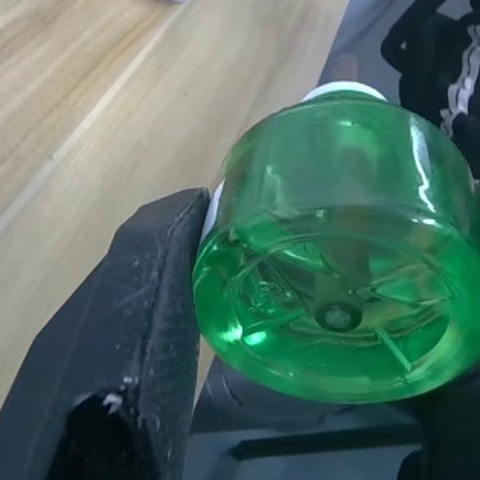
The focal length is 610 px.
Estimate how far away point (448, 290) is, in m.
0.08
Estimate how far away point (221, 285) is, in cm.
8.8
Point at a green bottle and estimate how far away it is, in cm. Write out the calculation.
Pixel: (346, 285)
Edge pixels: (304, 101), (368, 401)
Apparent span = sqrt((368 - 304)**2 + (401 - 101)**2) = 307 px
Physical span ~ 4.8 cm
Distance from the camera = focal length * physical span / apparent span = 610 * 4.8 / 307 = 9.5 cm
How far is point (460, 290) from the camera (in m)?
0.08
